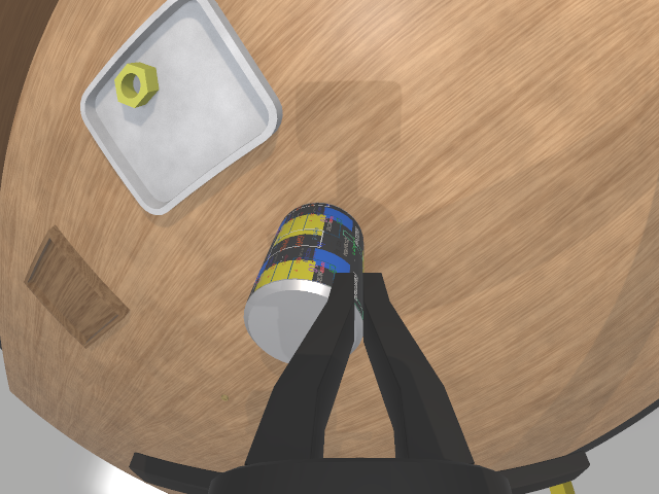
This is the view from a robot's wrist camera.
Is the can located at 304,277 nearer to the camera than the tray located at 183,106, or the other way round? can
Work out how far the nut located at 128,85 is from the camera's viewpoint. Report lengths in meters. 0.218
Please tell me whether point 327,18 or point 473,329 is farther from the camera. point 473,329
